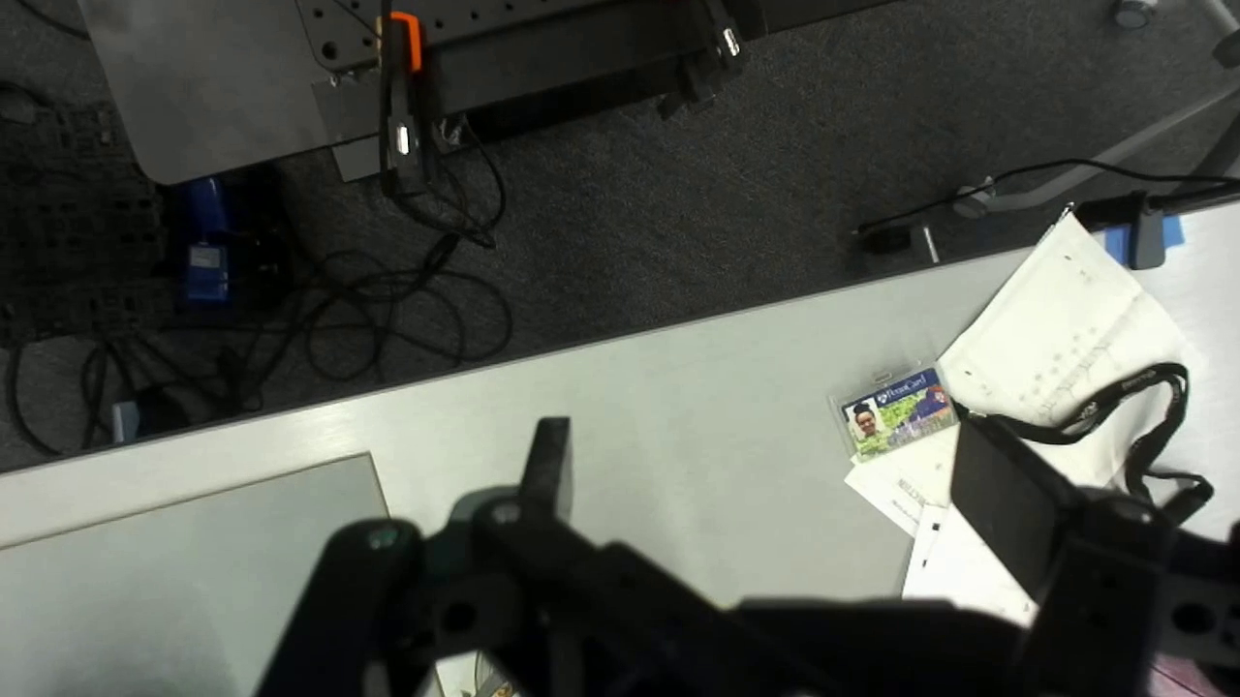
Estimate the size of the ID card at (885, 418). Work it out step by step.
True size ≈ 8.7 cm
Opposite edges: (849, 433), (945, 394)
Size in pixels = √((945 − 849)² + (433 − 394)²) = 104 px
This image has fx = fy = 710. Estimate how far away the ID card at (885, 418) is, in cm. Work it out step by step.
Distance from the camera = focal length × true size ÷ size in pixels = 710 × 8.7 ÷ 104 = 59.4 cm
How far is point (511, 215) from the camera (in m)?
1.209
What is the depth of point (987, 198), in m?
1.213
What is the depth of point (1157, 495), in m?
0.656
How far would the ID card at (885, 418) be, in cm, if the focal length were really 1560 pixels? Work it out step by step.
Distance from the camera = focal length × true size ÷ size in pixels = 1560 × 8.7 ÷ 104 = 130.5 cm
